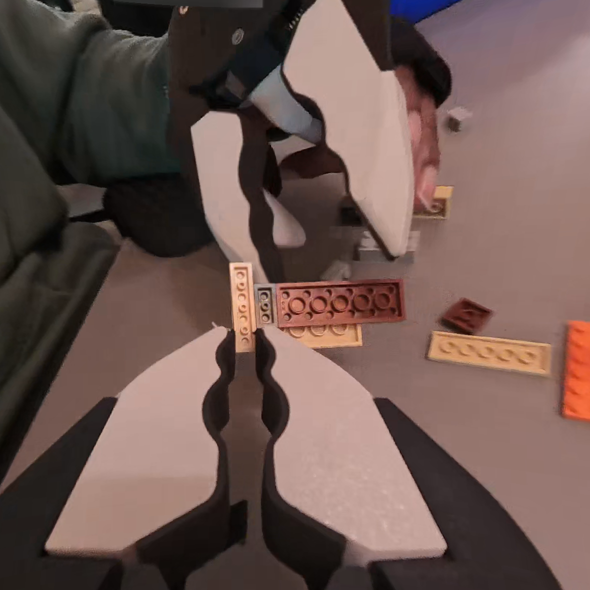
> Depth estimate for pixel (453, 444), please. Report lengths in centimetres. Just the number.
17.4
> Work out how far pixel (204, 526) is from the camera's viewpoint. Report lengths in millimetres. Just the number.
62
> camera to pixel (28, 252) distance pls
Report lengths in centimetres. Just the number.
28.7
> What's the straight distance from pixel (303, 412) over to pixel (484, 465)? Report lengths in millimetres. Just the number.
116
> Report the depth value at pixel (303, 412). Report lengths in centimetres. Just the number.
8.9
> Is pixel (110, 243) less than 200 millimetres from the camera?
Nope
